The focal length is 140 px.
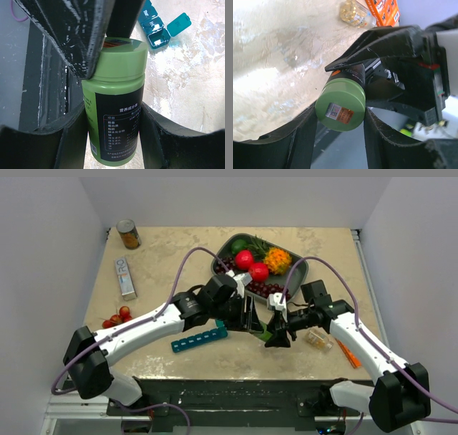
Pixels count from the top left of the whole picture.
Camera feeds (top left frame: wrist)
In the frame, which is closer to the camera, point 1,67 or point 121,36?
point 121,36

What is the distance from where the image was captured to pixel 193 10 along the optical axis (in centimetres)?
29.1

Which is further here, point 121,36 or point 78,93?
point 78,93

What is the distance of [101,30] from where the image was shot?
6.2 cm

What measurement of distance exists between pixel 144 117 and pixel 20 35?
15.70 inches

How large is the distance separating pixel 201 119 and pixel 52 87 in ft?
1.027

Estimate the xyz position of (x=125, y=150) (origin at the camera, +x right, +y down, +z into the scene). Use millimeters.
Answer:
(9, 56, 120)

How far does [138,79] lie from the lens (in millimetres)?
96

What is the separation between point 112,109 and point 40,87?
0.278m

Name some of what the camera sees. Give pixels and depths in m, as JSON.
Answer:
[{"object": "bottle", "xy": [116, 116], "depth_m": 0.101}]

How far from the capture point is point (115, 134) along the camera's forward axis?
108 millimetres

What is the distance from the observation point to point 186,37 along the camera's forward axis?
11.15 inches

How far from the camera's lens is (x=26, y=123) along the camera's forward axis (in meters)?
0.306

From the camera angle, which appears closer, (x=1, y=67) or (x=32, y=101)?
(x=32, y=101)

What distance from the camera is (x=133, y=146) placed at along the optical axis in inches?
4.95

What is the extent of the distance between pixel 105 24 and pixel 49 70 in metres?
0.302

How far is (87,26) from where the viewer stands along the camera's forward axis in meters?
0.060

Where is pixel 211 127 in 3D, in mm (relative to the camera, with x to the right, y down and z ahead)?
(171, 73, 243)
